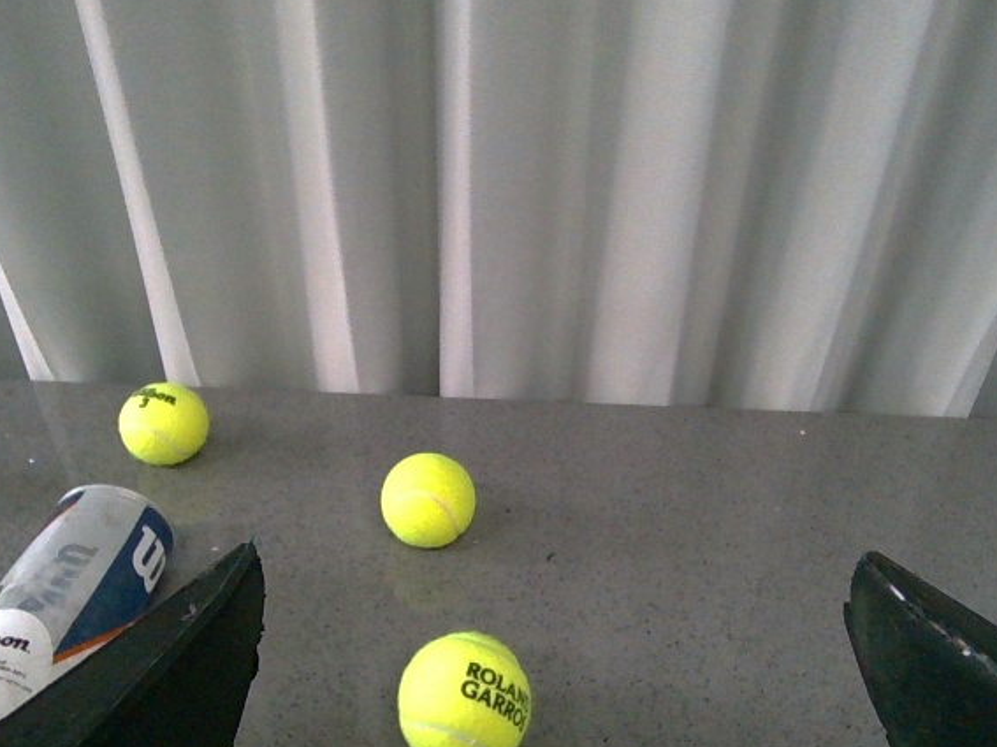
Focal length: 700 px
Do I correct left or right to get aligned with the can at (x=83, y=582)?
Left, as far as I can tell.
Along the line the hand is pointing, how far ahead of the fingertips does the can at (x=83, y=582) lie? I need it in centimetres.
21.5 cm along the approach axis.
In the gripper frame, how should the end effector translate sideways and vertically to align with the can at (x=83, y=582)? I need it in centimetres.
Go 23.7 cm to the left and 21.1 cm down.
